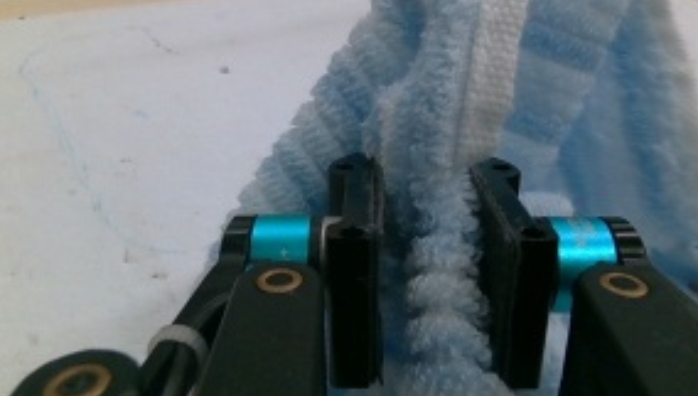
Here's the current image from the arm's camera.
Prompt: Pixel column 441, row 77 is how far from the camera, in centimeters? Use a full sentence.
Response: The depth of pixel column 441, row 77 is 10.8 cm.

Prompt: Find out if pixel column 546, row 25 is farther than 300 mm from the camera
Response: No.

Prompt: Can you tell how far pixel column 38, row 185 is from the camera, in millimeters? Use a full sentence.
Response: The camera is separated from pixel column 38, row 185 by 216 mm.

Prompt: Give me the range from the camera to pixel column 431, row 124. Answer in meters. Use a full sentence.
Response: Pixel column 431, row 124 sits 0.108 m from the camera.

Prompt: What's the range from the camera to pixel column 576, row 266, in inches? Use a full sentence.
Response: The camera sees pixel column 576, row 266 at a depth of 3.1 in.

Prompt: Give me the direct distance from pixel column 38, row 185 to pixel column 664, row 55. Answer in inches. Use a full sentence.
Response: Between pixel column 38, row 185 and pixel column 664, row 55, the distance is 9.1 in.

